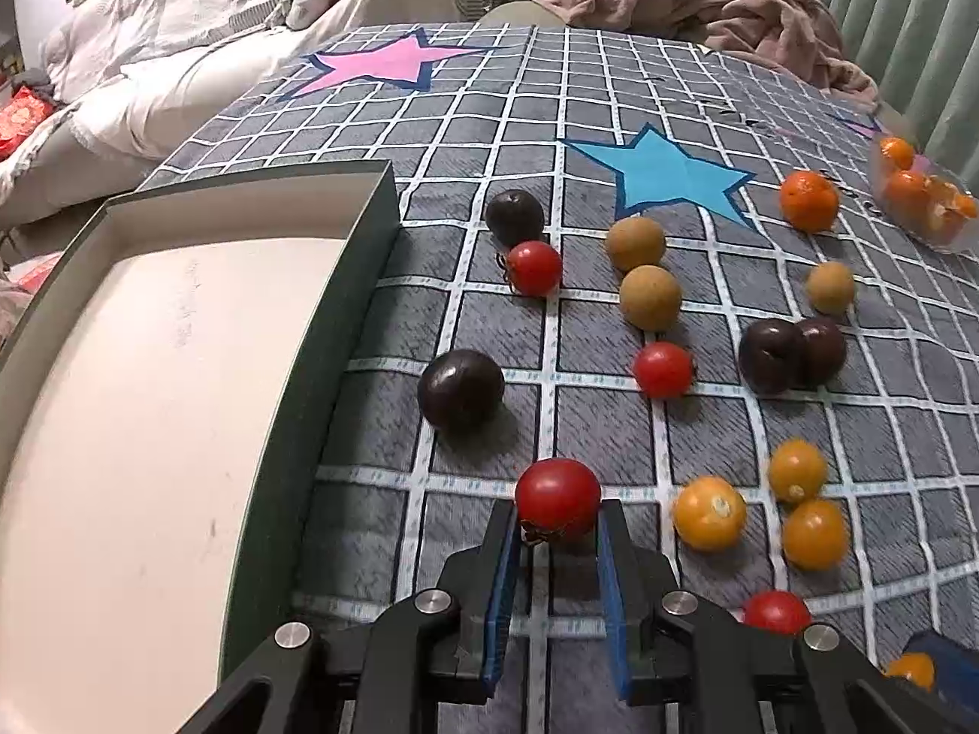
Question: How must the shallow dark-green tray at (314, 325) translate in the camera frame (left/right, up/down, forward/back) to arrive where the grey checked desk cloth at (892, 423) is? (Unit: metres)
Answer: 0.227 to the right; 0.034 down; 0.046 forward

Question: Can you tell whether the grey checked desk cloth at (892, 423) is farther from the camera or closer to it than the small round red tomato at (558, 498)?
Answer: farther

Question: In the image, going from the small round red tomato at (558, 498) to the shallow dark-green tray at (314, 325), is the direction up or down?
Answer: up

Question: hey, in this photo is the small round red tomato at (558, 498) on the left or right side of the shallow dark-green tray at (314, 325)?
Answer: right

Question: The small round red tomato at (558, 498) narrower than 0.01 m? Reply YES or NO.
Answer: NO

